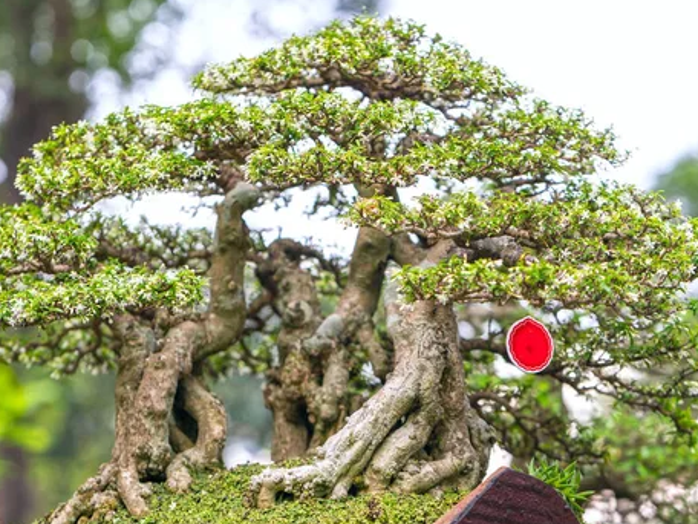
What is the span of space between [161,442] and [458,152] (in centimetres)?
281

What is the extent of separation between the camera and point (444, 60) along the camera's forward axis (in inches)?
288

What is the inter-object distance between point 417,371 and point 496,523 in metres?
1.52

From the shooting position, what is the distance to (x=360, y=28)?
24.9 feet

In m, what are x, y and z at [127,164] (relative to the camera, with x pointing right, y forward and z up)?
(-1.53, 7.13, 0.67)

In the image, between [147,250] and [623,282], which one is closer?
[623,282]

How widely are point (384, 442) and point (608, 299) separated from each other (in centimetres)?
168

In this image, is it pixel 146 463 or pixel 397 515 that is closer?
pixel 397 515

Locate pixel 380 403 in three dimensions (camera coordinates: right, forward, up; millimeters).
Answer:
(203, 6739, -917)

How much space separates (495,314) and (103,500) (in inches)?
163

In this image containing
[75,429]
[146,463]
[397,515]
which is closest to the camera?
[397,515]

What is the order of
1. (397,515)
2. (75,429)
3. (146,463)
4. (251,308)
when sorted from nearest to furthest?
1. (397,515)
2. (146,463)
3. (251,308)
4. (75,429)

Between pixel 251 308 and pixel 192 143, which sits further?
pixel 251 308

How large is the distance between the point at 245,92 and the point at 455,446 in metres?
2.94

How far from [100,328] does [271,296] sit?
1.40 m

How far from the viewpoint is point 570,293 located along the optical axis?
20.4 feet

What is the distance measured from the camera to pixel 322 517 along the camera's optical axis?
19.8 ft

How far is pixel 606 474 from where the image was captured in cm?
945

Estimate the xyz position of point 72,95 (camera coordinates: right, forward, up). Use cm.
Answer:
(-408, 1525, 246)

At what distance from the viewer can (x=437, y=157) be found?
669 centimetres

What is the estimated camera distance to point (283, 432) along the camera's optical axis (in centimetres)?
767

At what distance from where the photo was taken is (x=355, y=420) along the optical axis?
6714mm

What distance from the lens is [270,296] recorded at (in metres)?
8.49
